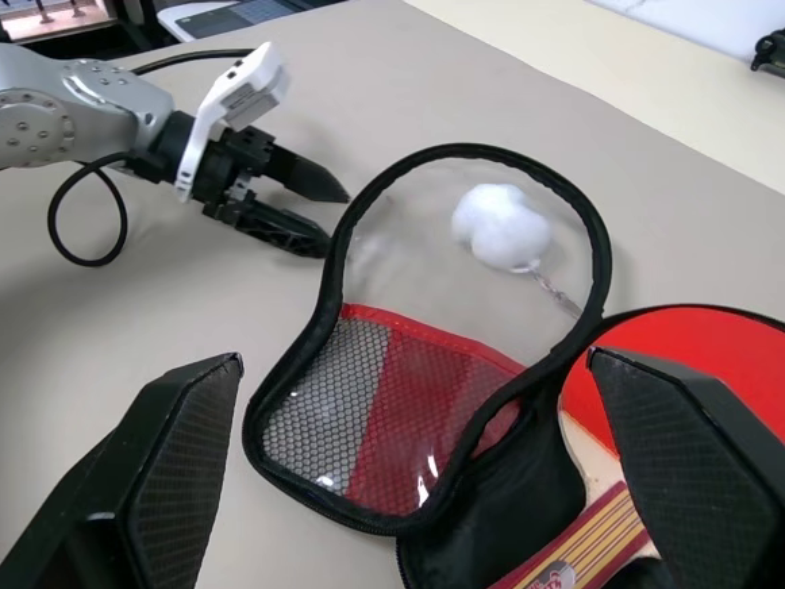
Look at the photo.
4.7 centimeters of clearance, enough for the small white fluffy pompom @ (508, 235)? No
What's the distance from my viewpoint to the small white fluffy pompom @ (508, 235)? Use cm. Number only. 36.6
